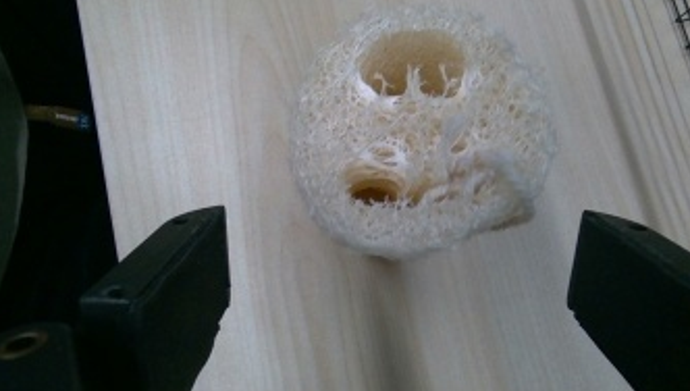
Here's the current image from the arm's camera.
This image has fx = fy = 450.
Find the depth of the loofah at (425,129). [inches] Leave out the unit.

4.0

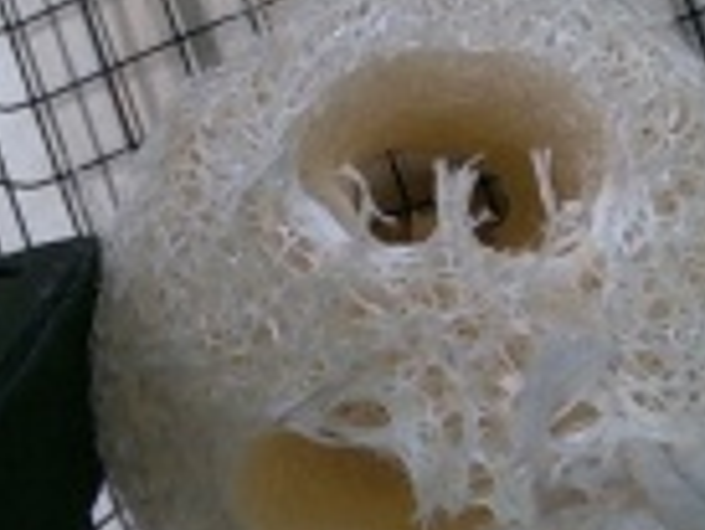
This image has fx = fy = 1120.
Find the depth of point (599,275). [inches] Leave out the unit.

3.1

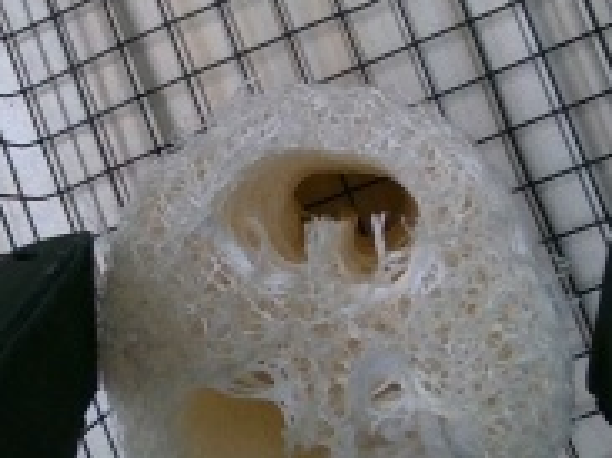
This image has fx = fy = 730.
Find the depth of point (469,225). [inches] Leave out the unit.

3.2

